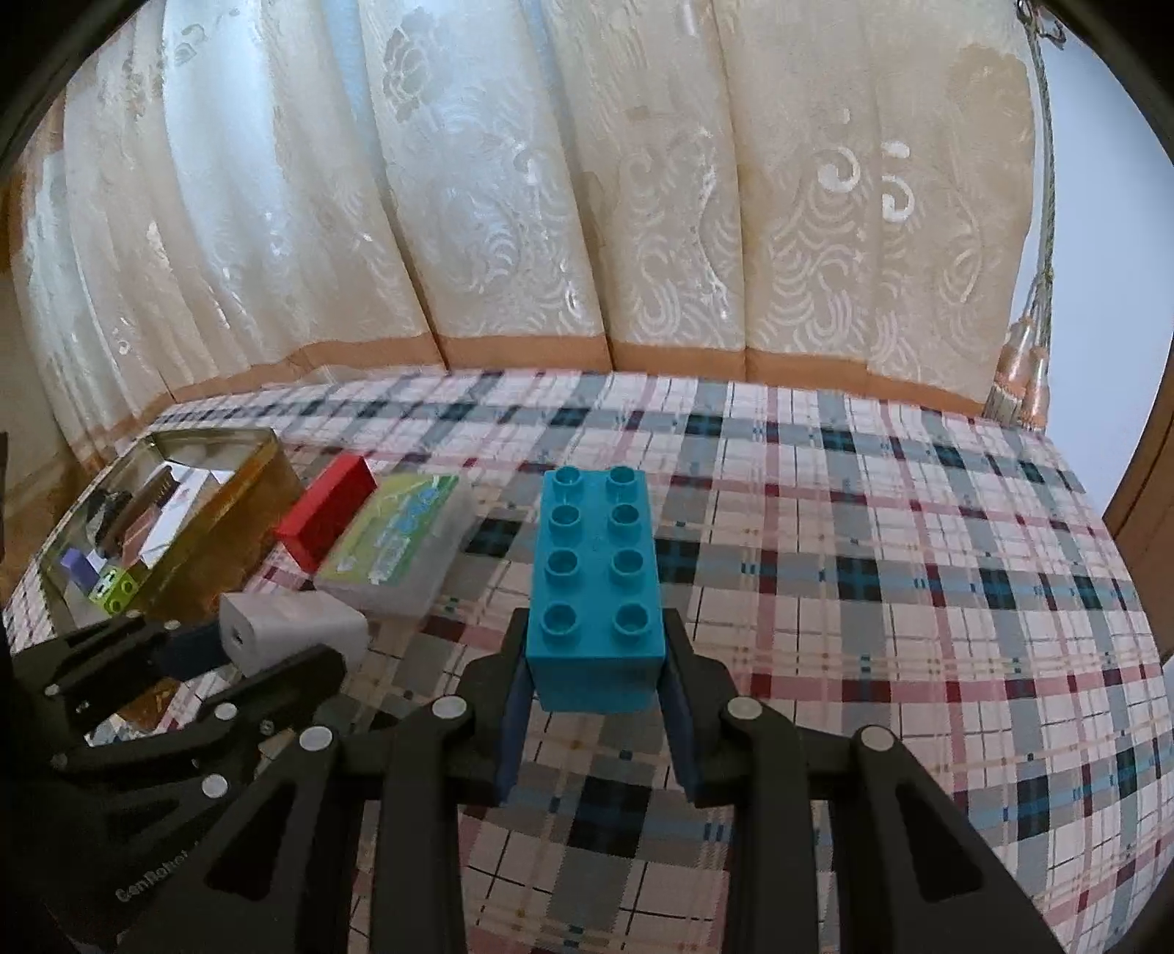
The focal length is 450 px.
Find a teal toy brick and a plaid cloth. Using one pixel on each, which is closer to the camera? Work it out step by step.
Teal toy brick: pixel (596, 627), depth ~ 9.9 cm
Plaid cloth: pixel (915, 571), depth ~ 16.7 cm
Comparison: 9.9 < 16.7
Answer: teal toy brick
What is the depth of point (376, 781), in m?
0.06
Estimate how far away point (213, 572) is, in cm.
17.7
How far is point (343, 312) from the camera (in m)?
0.34
